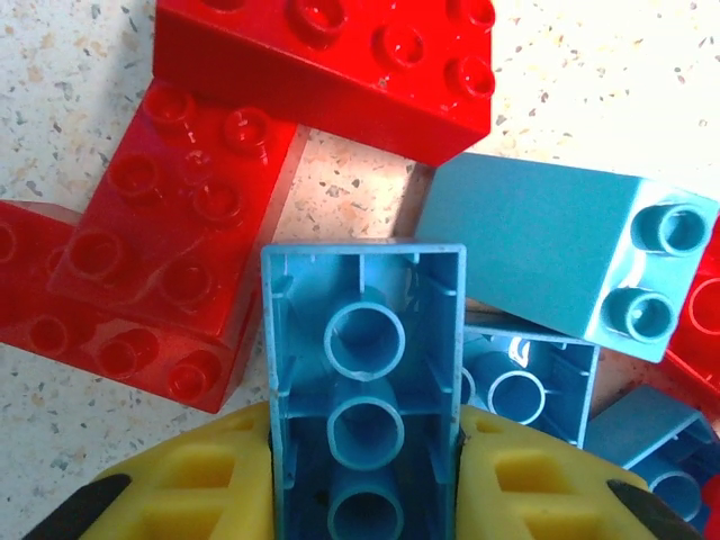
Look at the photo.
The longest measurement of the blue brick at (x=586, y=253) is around 2.2 inches.
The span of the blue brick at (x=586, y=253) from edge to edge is 1.2 inches.
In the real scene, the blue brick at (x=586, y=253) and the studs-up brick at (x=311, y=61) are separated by 2.4 inches, point to point.
